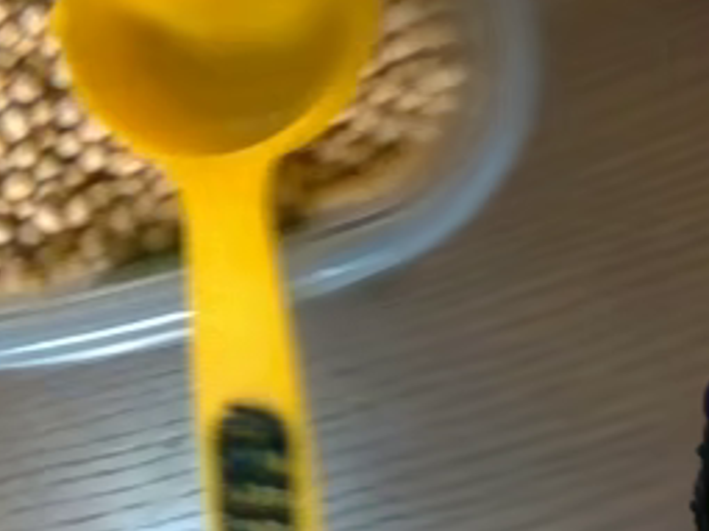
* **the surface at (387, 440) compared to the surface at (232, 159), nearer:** The surface at (232, 159).
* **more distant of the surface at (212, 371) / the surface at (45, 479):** The surface at (45, 479).
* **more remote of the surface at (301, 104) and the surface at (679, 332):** The surface at (679, 332).
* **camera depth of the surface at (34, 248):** 0.194 m.
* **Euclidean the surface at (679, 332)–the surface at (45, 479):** 0.179 m.
